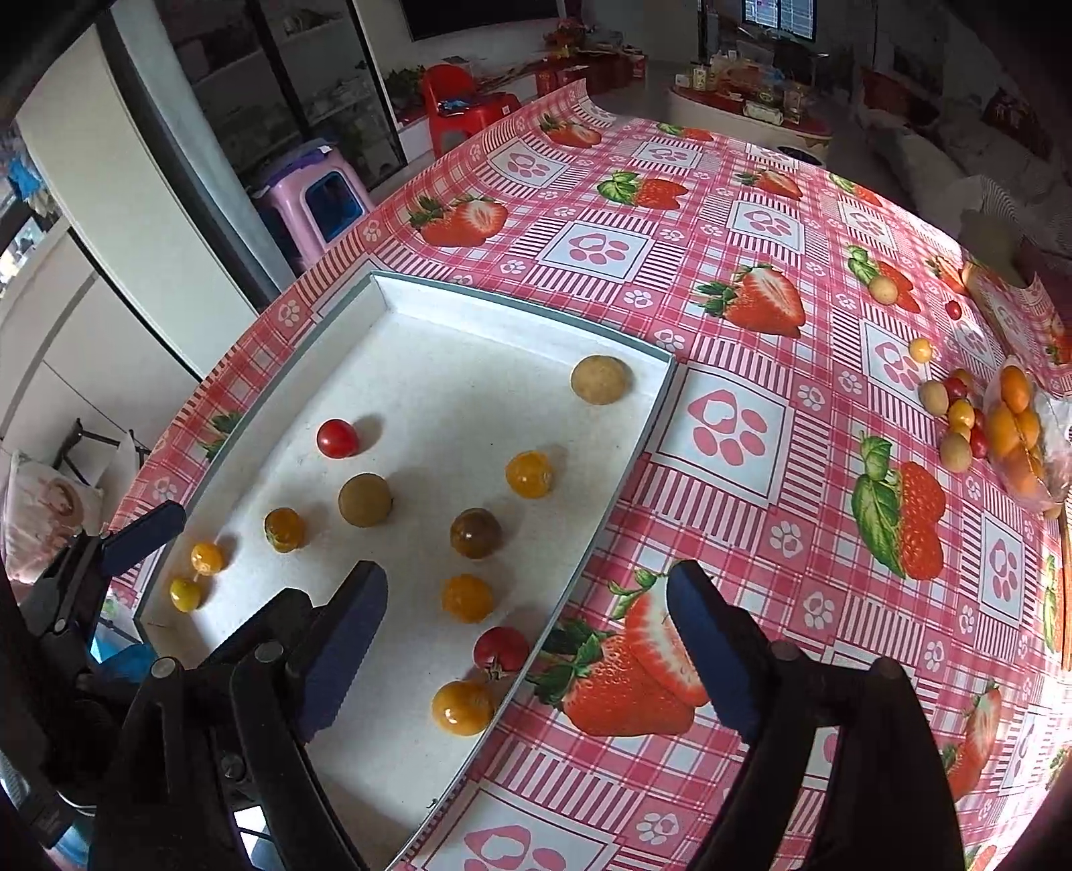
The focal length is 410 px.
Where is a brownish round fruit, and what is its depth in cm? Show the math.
Pixel: (366, 500)
Edge pixels: (355, 476), (374, 525)
Apparent size = √((374 - 355)² + (525 - 476)²) = 53 px
True size ≈ 2.5 cm
Distance = focal length × true size / apparent size = 410 × 2.5 / 53 = 19.3 cm
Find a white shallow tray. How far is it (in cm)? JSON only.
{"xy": [452, 379], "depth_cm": 23.6}
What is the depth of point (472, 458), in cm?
21.0
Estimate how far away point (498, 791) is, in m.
0.137
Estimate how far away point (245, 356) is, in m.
0.223
